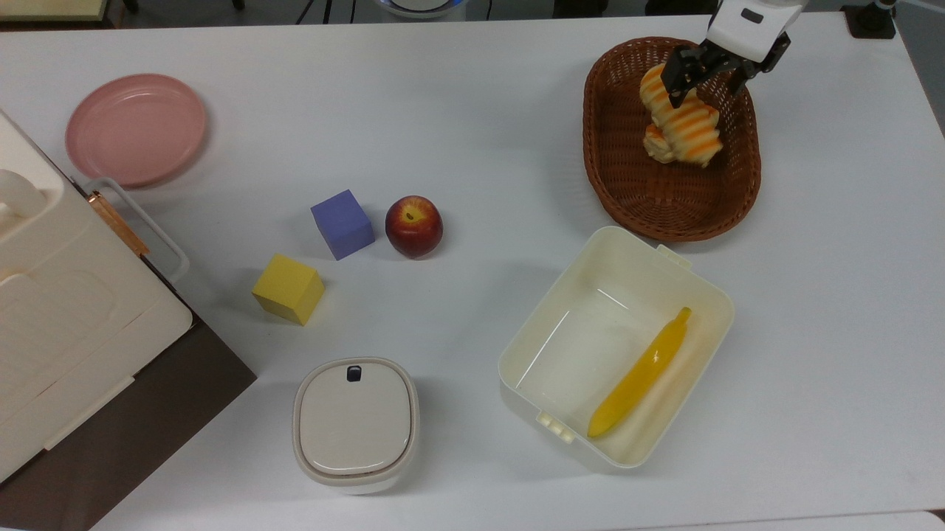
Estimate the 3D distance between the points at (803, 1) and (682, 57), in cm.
13.9
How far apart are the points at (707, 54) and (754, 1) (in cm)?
10.9
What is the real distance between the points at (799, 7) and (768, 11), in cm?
3.4
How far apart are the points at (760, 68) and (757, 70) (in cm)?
0.3
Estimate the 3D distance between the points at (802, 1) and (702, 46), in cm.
12.8
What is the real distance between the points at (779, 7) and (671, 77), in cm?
16.8
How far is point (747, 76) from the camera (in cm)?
83.0
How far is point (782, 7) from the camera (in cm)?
65.5
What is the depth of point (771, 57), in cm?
80.2
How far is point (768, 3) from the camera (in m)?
0.657
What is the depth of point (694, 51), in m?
0.766
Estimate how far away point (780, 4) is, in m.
0.655
